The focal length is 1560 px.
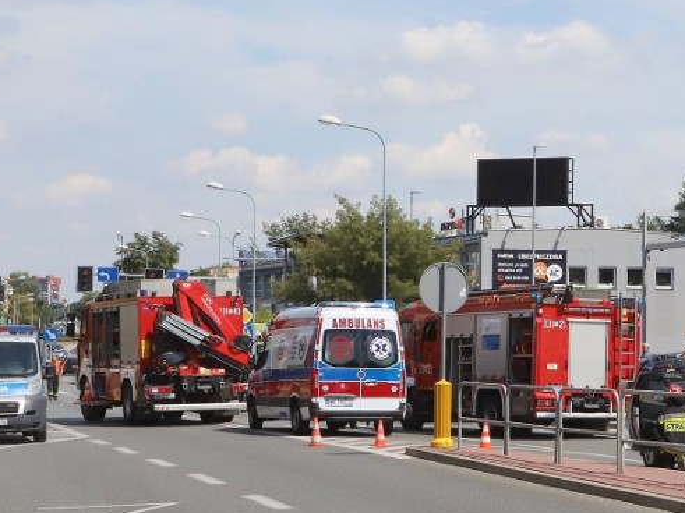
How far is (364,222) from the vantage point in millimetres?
69591

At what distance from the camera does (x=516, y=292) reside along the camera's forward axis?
30818mm

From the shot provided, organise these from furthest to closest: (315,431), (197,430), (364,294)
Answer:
(364,294) > (197,430) > (315,431)

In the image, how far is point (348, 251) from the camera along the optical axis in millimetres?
69092

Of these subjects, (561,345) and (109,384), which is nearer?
(561,345)

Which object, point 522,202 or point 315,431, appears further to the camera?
point 522,202

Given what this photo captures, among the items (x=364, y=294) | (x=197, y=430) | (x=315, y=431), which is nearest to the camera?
(x=315, y=431)

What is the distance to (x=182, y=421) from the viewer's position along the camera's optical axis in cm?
3719

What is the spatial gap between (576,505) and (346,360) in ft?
44.0

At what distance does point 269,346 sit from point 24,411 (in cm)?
575

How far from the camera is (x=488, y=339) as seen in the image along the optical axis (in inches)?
1245

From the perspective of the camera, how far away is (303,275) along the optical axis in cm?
7235

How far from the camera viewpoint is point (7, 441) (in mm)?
28788

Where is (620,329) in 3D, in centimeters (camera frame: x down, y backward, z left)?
(143, -3035, -542)

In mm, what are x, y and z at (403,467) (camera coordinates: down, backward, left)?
(2884, -21277, -836)

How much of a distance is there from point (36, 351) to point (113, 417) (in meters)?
12.3

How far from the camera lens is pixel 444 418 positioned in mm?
23649

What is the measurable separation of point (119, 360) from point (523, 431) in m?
9.76

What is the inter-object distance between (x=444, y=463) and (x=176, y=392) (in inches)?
507

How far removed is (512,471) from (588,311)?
1106 centimetres

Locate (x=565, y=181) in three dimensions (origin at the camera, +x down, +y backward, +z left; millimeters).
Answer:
(-3785, -78929, -11299)

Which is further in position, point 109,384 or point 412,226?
point 412,226

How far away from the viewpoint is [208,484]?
1861cm
